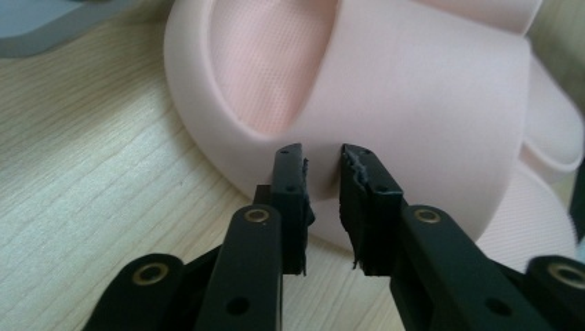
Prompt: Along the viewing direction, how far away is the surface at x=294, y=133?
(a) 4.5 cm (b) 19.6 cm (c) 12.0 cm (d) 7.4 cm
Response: c

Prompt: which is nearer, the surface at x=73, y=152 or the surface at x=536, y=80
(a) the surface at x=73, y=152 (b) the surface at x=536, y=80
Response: a

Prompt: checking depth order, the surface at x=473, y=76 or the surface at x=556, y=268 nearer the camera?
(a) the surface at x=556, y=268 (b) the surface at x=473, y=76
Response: a

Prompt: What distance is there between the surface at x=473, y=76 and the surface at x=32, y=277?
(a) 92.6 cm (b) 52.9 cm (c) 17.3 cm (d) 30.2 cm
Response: c

